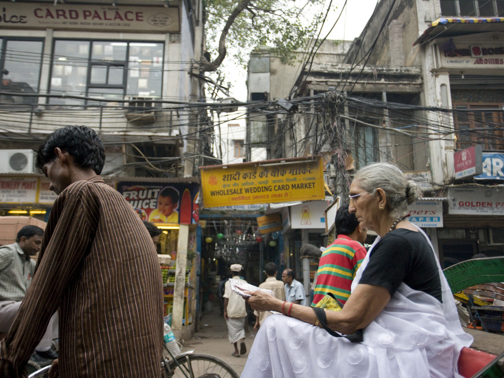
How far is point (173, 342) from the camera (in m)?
3.672
